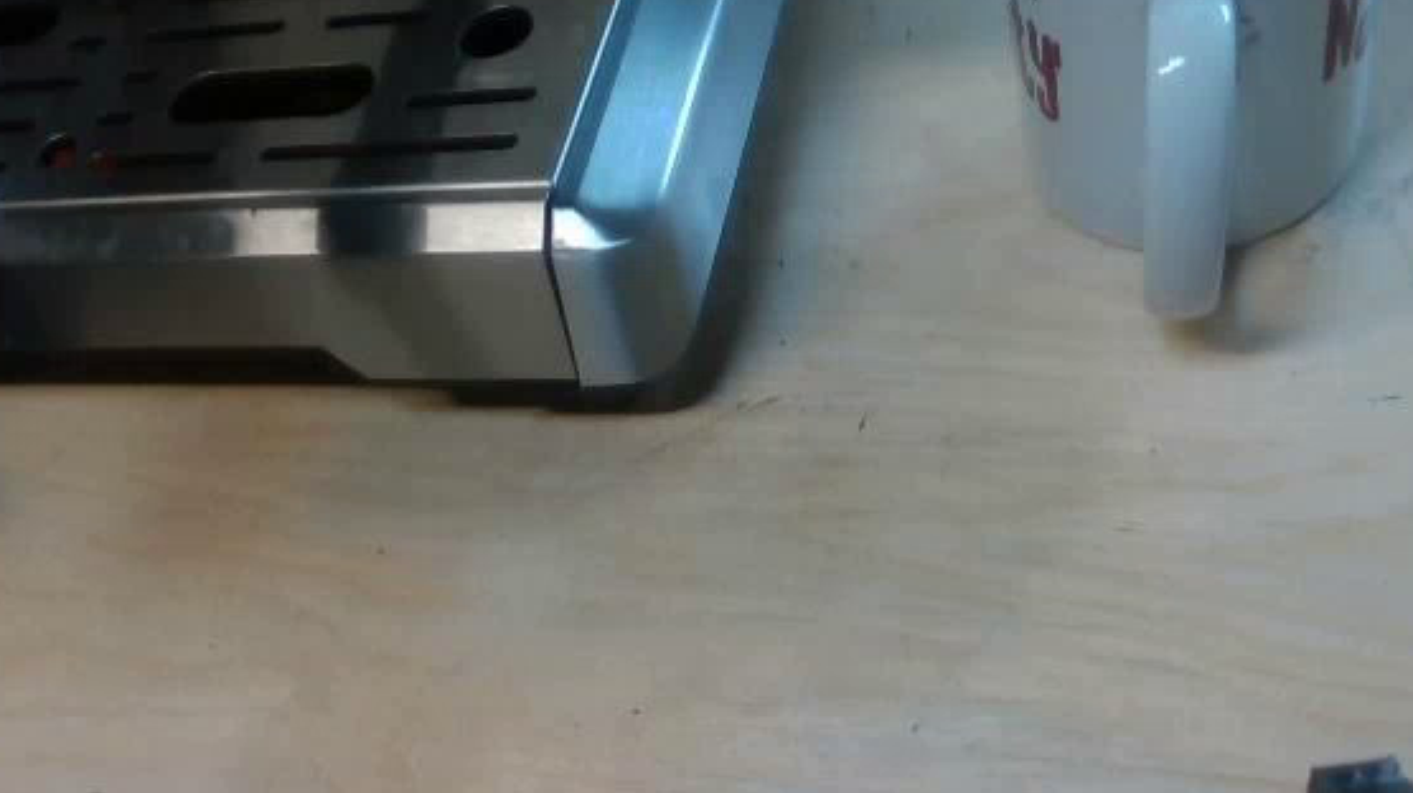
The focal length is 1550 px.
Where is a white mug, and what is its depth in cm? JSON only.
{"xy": [1203, 77], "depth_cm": 29.6}
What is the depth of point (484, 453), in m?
0.383
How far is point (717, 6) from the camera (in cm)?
37.7
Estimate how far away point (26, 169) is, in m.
0.391
